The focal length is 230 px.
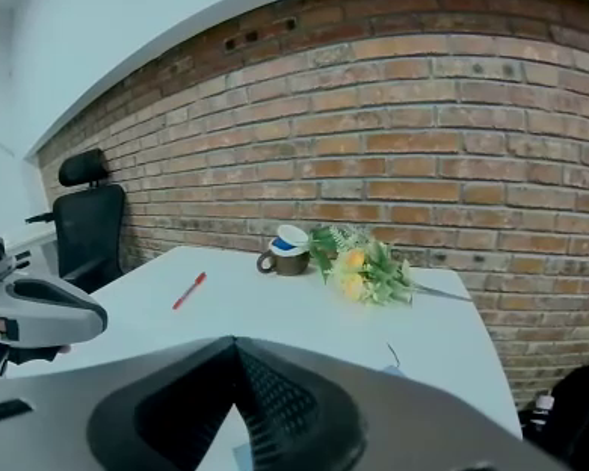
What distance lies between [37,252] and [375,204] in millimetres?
2818

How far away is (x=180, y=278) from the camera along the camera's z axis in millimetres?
515

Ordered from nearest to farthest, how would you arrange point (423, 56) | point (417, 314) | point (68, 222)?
point (417, 314) < point (423, 56) < point (68, 222)

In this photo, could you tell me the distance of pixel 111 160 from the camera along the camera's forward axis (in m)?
0.891

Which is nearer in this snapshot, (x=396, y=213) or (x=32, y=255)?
(x=396, y=213)

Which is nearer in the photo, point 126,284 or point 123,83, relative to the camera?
point 126,284

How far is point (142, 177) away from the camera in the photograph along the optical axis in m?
0.848

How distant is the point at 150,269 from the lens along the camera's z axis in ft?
1.834

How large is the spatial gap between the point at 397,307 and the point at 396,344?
92 mm

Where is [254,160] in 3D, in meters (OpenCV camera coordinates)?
(-0.117, -0.229, 0.670)

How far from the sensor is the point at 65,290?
0.139m

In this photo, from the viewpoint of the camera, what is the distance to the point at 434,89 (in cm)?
47.3

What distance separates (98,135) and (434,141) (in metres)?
1.438

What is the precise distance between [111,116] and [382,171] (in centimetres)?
118.9

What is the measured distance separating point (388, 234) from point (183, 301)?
0.538 meters

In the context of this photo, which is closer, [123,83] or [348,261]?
[348,261]

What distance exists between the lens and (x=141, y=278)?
1.662 ft

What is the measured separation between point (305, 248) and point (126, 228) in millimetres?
1047

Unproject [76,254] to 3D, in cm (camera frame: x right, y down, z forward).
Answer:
(-111.9, 11.1, 85.1)

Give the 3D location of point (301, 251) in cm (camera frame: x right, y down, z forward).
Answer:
(1.5, 3.4, 49.7)

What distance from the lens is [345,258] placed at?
0.437m

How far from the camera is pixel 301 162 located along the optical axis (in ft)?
2.069

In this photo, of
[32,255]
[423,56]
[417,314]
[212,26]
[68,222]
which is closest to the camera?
[417,314]
